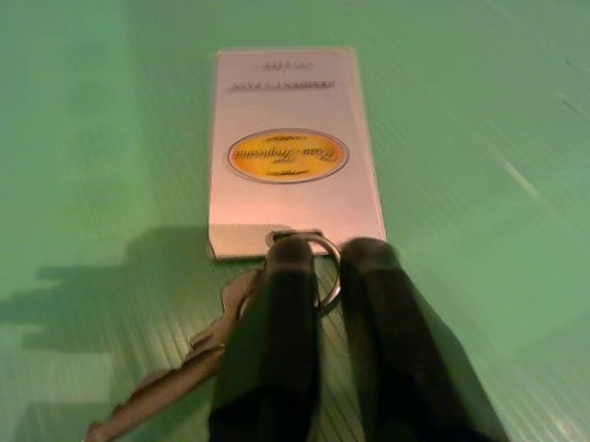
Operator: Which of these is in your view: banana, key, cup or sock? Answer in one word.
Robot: Key
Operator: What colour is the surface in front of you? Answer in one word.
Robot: Green
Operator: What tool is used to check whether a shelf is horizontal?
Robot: A spirit level
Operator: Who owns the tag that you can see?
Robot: I can't tell who owns the tag from the photo.
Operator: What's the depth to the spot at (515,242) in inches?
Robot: 4.3 in.
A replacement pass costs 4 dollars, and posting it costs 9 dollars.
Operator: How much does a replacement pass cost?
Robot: 4 dollars
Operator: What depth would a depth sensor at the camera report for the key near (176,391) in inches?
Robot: 3.4 in.
